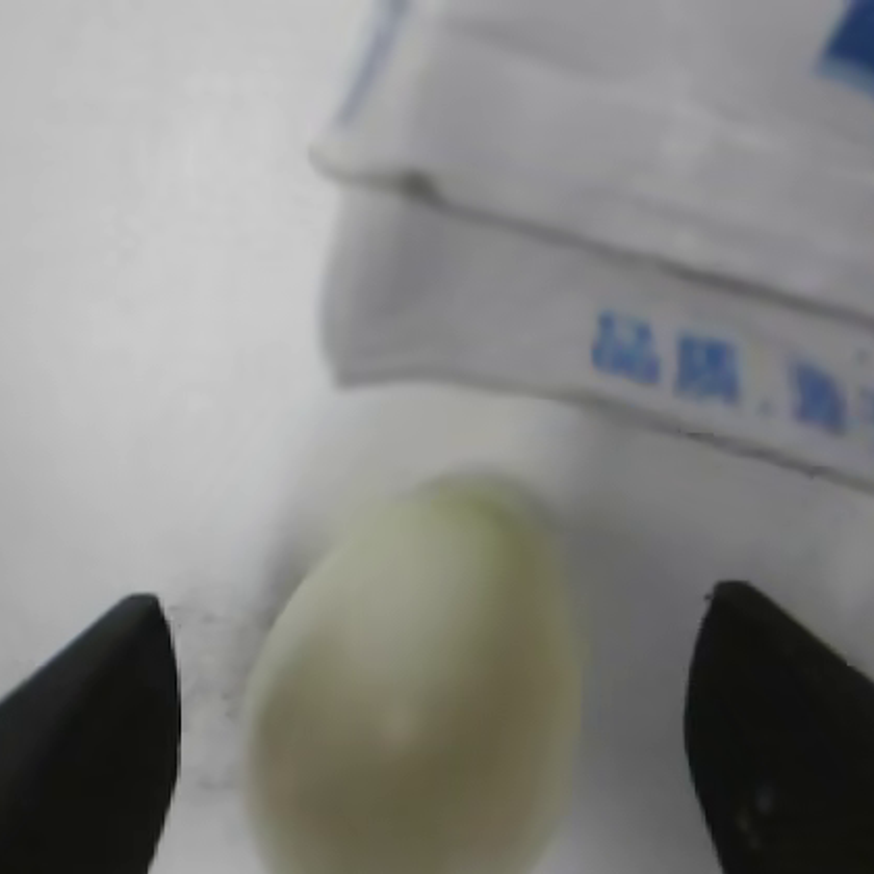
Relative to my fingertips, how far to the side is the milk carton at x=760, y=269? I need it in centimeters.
Right 4.4 centimeters.
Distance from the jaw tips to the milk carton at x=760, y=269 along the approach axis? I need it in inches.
1.4 inches.
